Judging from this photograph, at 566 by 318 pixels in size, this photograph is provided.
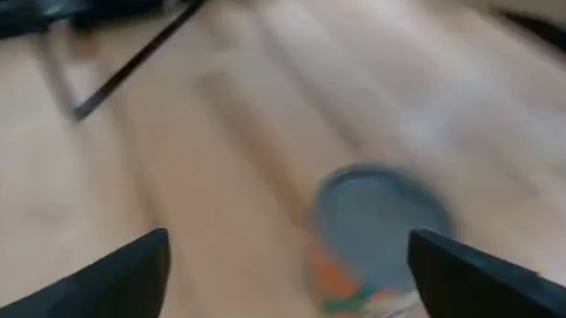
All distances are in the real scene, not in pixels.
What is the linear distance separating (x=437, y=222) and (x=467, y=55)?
0.247 m

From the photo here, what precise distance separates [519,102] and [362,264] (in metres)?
0.247

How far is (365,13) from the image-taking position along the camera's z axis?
0.411 metres

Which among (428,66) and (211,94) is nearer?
(211,94)

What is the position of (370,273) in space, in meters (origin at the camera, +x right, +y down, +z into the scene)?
(0.036, 0.048, 0.159)

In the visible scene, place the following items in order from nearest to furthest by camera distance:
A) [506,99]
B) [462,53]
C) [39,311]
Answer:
[39,311]
[506,99]
[462,53]

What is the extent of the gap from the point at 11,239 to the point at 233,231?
131 millimetres

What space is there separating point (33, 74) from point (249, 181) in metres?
0.218

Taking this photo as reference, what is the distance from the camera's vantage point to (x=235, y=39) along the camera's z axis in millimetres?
367

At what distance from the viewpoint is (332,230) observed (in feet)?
0.563

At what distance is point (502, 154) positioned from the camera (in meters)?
0.286

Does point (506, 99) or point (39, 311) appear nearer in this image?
point (39, 311)

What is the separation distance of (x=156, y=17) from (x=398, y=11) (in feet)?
0.819

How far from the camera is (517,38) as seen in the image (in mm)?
394

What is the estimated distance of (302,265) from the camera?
8.53 inches

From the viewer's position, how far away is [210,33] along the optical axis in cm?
37.1

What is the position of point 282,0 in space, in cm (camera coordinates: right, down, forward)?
(-0.1, -16.9, 41.9)

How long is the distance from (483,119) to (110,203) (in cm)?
28.1

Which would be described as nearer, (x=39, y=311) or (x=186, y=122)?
(x=39, y=311)

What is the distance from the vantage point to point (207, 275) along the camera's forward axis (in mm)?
209

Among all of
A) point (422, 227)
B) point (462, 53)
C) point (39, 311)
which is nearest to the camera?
point (39, 311)

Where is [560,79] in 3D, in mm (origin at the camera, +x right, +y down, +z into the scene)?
(241, -69, 353)

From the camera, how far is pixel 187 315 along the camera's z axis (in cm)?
19.3
